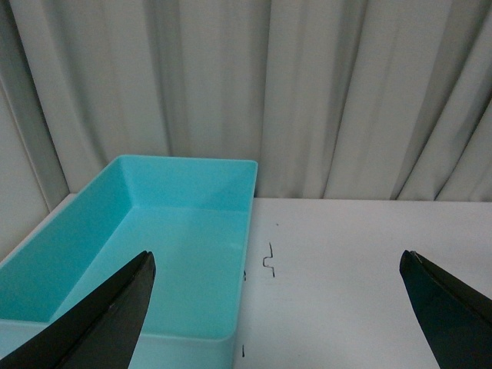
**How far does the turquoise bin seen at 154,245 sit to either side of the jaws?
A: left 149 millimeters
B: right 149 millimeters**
A

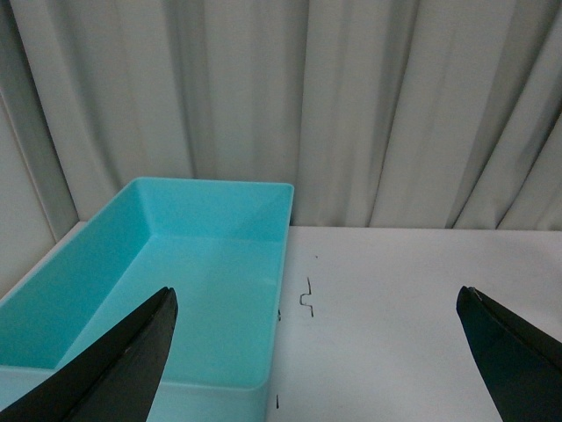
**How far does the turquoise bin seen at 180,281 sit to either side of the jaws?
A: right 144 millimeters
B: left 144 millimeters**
B

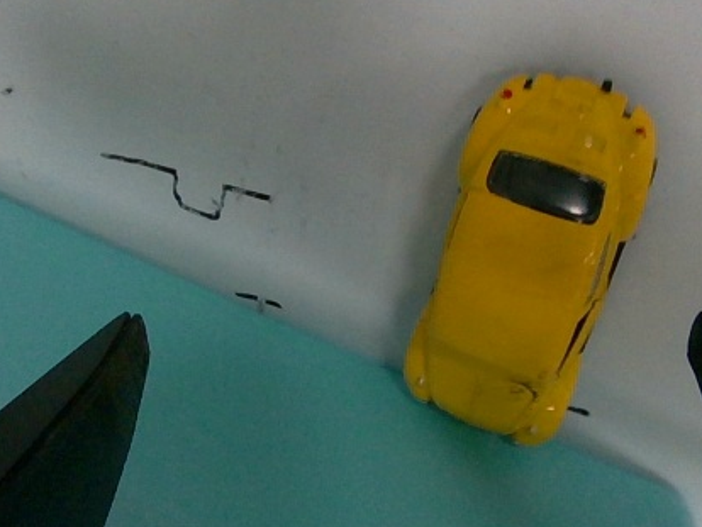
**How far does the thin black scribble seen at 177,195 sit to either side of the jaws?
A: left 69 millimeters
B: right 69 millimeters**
A

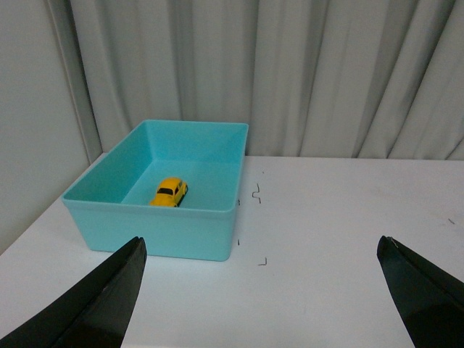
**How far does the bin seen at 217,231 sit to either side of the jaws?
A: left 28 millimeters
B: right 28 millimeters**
A

